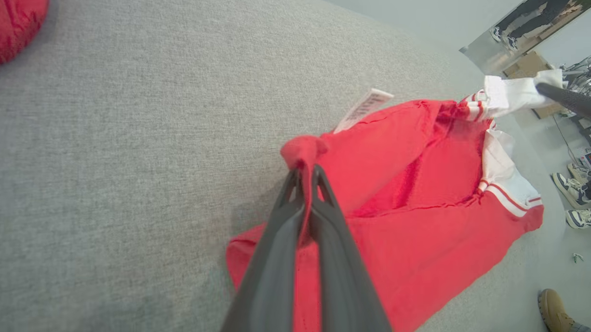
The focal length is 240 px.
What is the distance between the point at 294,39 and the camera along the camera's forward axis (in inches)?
9.89

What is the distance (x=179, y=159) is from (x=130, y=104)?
0.049 meters

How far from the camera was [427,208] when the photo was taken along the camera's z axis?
0.720 feet

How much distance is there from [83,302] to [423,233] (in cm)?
23.3

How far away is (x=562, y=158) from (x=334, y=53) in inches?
120.01

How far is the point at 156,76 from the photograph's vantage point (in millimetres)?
166

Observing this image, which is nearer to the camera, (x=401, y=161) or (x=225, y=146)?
(x=225, y=146)

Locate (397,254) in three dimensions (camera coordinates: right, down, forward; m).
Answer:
(0.080, 0.069, 0.182)

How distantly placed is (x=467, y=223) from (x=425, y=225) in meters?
0.070

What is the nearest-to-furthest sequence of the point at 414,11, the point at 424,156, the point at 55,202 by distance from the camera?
the point at 55,202 → the point at 424,156 → the point at 414,11

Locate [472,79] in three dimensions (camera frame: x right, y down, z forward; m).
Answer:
(0.374, -0.182, 0.471)

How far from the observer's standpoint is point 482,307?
9.56 inches

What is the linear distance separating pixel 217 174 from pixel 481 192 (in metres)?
0.307

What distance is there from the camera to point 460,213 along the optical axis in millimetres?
236

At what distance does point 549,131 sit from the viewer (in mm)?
2211

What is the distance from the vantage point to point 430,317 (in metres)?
0.200

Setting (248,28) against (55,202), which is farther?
(248,28)

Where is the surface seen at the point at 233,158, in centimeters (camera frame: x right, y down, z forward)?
(-4.4, -0.6, 16.6)

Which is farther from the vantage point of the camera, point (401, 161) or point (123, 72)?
point (401, 161)

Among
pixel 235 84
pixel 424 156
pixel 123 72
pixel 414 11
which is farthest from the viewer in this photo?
pixel 414 11

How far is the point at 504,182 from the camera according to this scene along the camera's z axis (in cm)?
29.2

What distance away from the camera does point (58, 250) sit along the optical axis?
0.111 m
